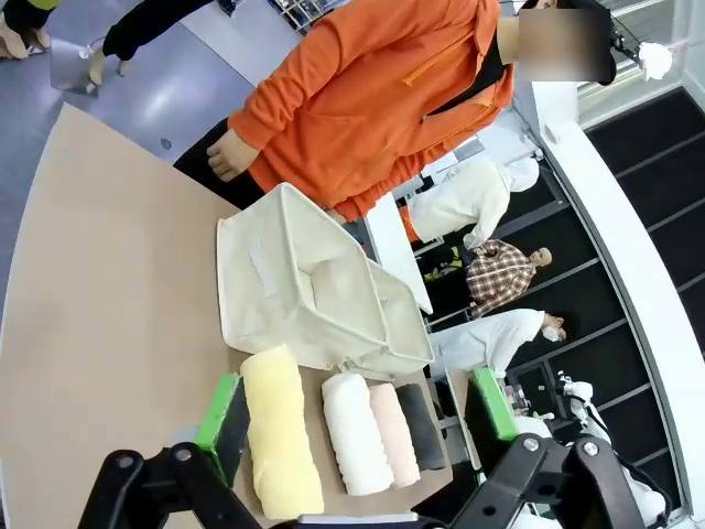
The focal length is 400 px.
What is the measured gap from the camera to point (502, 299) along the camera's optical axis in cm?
321.3

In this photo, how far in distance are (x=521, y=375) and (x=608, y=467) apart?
4.56 metres

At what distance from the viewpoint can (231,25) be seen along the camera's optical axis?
115.93 inches

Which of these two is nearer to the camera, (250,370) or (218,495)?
(218,495)

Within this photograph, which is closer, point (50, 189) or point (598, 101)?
point (50, 189)

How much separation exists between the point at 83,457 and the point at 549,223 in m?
4.68

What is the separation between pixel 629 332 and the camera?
3.46 metres

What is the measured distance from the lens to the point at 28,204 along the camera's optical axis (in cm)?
31.3

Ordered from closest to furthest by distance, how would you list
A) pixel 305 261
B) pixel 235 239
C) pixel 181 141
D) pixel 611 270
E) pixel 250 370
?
pixel 250 370 < pixel 235 239 < pixel 305 261 < pixel 181 141 < pixel 611 270

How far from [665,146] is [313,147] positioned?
453.0cm

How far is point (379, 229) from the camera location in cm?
158.2

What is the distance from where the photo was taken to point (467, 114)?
0.76 m

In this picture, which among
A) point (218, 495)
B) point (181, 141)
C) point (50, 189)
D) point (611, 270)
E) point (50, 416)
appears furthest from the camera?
point (611, 270)

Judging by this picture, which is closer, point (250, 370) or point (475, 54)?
point (250, 370)

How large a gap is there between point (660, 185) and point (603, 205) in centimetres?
75.0

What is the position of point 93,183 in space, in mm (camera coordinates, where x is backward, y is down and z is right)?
(-409, -108, -314)

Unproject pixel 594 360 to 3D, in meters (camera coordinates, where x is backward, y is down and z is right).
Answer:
(-3.626, 0.947, 2.588)

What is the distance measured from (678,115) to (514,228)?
8.340 ft

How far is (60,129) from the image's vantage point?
377mm

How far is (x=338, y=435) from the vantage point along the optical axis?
62.0 cm

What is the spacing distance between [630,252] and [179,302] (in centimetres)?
429.1

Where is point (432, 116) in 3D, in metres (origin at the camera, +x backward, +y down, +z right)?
(-0.750, -0.312, 0.164)

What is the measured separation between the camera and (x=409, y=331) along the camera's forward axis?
102.4cm
